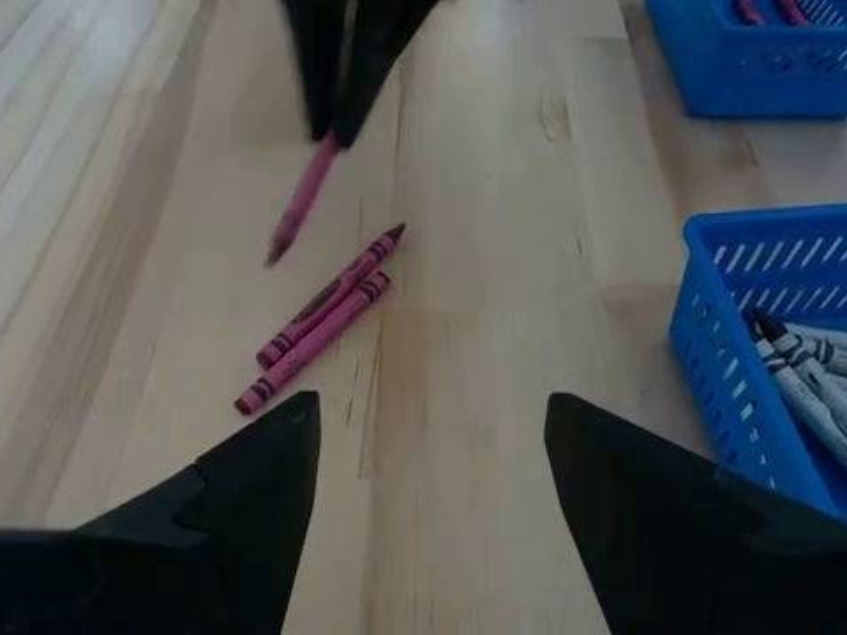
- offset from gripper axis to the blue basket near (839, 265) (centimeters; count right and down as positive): (15.7, -0.4)
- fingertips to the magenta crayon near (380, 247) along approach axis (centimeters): 15.2
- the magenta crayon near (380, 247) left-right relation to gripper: left
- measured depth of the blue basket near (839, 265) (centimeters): 20.9
